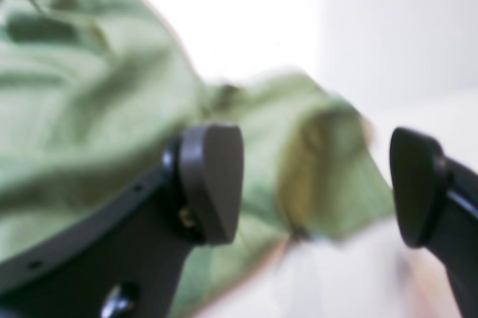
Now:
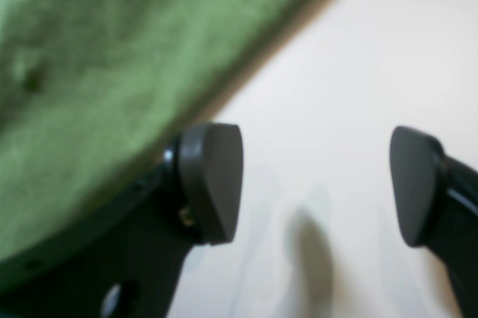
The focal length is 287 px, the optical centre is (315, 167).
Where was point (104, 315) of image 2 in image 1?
on the gripper
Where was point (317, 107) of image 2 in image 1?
hidden
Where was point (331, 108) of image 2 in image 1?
hidden
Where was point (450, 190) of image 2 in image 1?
on the gripper
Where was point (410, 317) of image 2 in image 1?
out of view
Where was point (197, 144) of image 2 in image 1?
on the gripper
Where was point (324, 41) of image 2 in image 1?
hidden
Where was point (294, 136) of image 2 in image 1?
out of view
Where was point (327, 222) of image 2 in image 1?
out of view
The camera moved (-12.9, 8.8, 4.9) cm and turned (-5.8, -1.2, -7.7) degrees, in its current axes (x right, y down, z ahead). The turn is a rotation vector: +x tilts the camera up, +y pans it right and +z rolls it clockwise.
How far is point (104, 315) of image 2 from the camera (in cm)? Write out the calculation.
Same point in image 1: it moves with the camera, so can't triangulate
Depth ≈ 5.8 cm
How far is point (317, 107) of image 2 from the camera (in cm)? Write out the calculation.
Same point in image 1: hidden, so can't triangulate
Depth ≈ 16.2 cm
